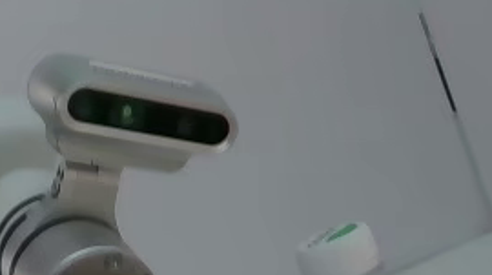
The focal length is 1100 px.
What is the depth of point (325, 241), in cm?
44.3
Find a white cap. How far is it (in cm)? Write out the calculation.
Position in the image: (334, 259)
Opposite edges: (301, 272), (374, 240)
Apparent size = √((374 - 301)² + (272 - 240)²) = 80 px
Real size ≈ 3.3 cm
Depth = focal length × real size / apparent size = 1100 × 3.3 / 80 = 45.4 cm
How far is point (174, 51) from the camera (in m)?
0.997
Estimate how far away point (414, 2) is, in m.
1.079
